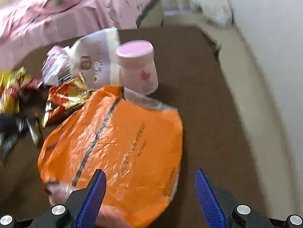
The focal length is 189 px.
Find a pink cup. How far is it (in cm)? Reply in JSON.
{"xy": [139, 66], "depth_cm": 23.4}
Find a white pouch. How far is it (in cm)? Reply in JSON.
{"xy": [95, 60], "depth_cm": 26.7}
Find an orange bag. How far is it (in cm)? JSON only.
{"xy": [116, 152], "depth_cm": 15.5}
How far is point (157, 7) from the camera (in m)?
1.426
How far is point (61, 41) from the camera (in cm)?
50.1
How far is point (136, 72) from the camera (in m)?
0.238
